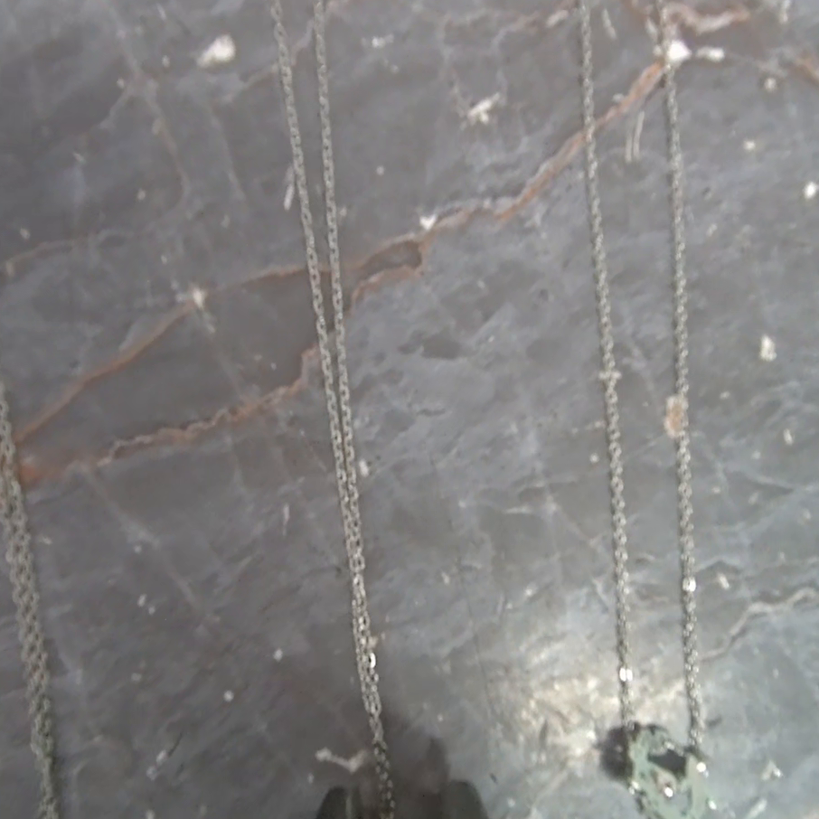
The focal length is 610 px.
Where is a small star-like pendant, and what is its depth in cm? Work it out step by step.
Location: (664, 768)
Edges: (627, 782), (706, 775)
Apparent size = √((706 - 627)² + (782 - 775)²) = 79 px
Real size ≈ 1.4 cm
Distance from the camera = focal length · real size / apparent size = 610 · 1.4 / 79 = 10.8 cm
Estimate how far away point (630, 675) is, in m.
0.101
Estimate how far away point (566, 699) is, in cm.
10.0
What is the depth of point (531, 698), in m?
0.099
